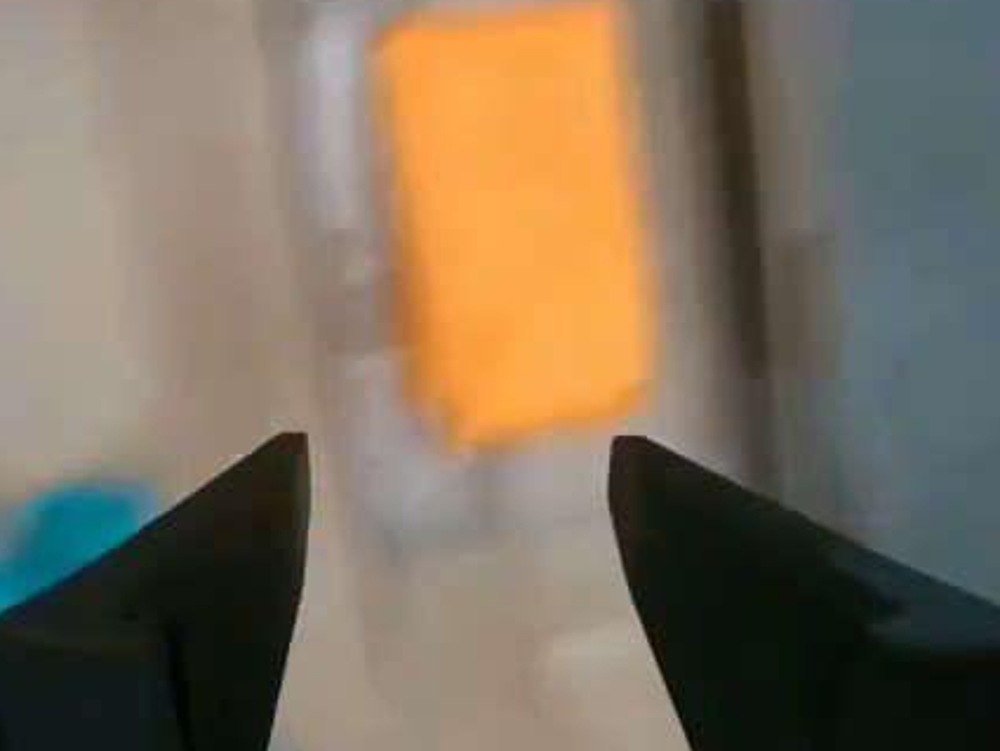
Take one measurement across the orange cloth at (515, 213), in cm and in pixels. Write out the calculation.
Physical size ≈ 14.0 cm
Edges: (493, 10), (540, 429)
Size in pixels = √((540 - 493)² + (429 - 10)²) = 422 px
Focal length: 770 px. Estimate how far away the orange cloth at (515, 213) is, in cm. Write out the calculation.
Distance from the camera = focal length × physical size / size in pixels = 770 × 14.0 / 422 = 25.5 cm
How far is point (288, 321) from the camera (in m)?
0.306
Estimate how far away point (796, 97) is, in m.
0.309
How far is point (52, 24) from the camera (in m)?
0.281
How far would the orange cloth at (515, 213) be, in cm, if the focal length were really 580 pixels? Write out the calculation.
Distance from the camera = focal length × physical size / size in pixels = 580 × 14.0 / 422 = 19.2 cm
